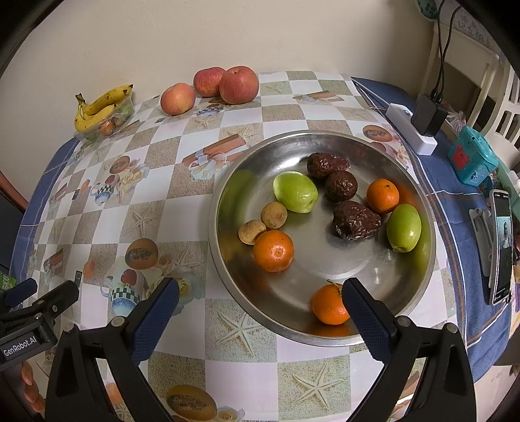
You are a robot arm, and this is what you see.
Given the small orange and the steel plate, the farther one from the lens is the steel plate.
The breadth of the green fruit is about 0.049 m.
The straight-line distance between the small orange at (x=330, y=305) and the green fruit at (x=295, y=192) is 0.106 m.
